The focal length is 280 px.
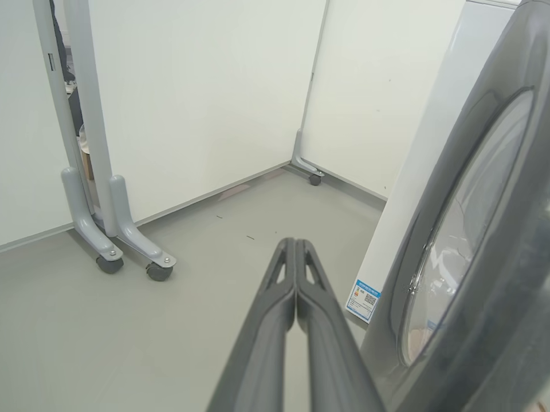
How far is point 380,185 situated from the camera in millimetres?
1050

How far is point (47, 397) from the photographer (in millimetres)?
415

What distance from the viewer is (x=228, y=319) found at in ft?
2.019

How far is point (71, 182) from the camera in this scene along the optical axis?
0.690 metres

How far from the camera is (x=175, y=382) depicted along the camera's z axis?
472 mm

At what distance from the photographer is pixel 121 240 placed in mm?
717
